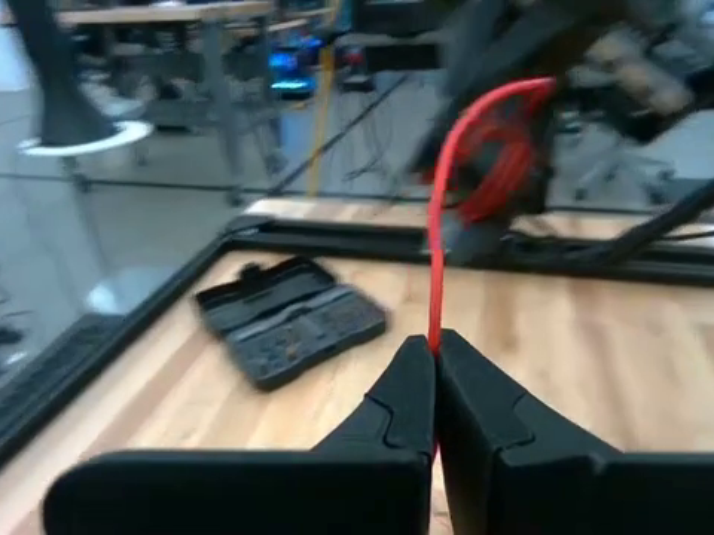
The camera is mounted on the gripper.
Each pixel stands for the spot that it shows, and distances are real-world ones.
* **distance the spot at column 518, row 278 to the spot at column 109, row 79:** 139.2 in
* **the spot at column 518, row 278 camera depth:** 23.1 in
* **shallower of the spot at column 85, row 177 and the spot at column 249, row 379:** the spot at column 249, row 379
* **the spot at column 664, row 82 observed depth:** 8.1 in
